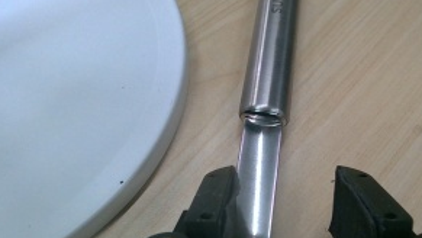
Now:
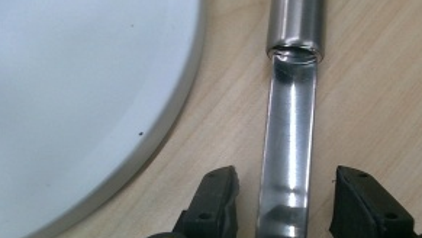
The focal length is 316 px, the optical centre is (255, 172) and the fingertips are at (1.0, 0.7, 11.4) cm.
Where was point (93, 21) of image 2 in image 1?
[89, 81]
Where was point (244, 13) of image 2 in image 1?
[222, 80]
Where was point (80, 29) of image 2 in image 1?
[76, 88]
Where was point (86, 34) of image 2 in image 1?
[81, 92]
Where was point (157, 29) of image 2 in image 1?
[144, 91]
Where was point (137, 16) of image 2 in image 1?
[127, 80]
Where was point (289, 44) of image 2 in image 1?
[258, 110]
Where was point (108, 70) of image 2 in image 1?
[97, 124]
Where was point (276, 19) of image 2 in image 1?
[248, 88]
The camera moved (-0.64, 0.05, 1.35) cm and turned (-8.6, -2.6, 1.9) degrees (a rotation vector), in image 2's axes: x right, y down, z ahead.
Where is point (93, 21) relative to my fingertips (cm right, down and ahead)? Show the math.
Match in image 1: (89, 81)
Lens distortion: small, but there's too little parallax to triangulate reliably
Depth by eye ≈ 12.4 cm
Right of the camera = (x - centre x) × depth / focal length = (93 - 255) × 12.4 / 316 = -6.4 cm
Down from the camera = (y - centre y) × depth / focal length = (21 - 172) × 12.4 / 316 = -5.9 cm
From the fingertips = (right, down, depth) - fingertips = (-6.4, -5.9, 12.4) - (1.0, 0.7, 11.4) = (-7.4, -6.6, 1.0) cm
Between the fingers? no
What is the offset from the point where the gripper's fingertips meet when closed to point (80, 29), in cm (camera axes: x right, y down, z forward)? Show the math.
Match in image 1: (76, 88)
Lens distortion: small
With the camera's turn undone = (76, 88) rotated by (8.6, 2.6, -1.9) degrees = (82, 44)
Shift in y = 44 - 29 = 15 px
Pixels from centre = 44 - 172 = -128 px
Depth = (focal length × move down - pixels from centre × move ahead) / shift = (316 × 0.05 - (-128) × 1.35) / 15 = (15.8 - (-172.8)) / 15 = 188.6 / 15 = 12.6 cm
Right of the camera ≈ -7.1 cm
Down from the camera ≈ -5.8 cm
From the fingertips = (right, down, depth) - fingertips = (-7.1, -5.8, 12.6) - (1.0, 0.7, 11.4) = (-8.1, -6.5, 1.2) cm
Between the fingers? no
